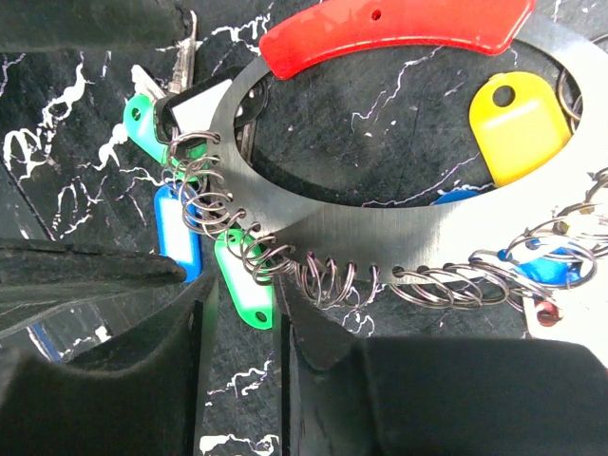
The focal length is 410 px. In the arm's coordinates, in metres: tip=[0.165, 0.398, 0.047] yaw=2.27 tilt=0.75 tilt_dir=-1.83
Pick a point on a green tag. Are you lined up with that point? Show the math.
Green tag: pixel (253, 296)
Where the gripper would land if lowered vertically: (268, 262)
Offset right in the image: about -0.011 m
Offset up in the image: about -0.019 m
Image right, in the arm's axes = (cos(yaw), sin(yaw)) = (cos(2.27), sin(2.27)) = (-0.644, 0.765)
Image up, in the arm's axes = (-sin(yaw), cos(yaw)) = (-0.765, -0.644)
Move = offset right * image right + offset up * image up = -0.011 * (-0.644, 0.765) + (-0.019) * (-0.765, -0.644) = (0.022, 0.004) m
Goal = tip + move = (0.165, 0.398) + (0.022, 0.004) = (0.187, 0.402) m
Length of the move = sqrt(0.022^2 + 0.004^2) = 0.022 m
Lined up (within 0.02 m)? 0.022 >= 0.02, so no
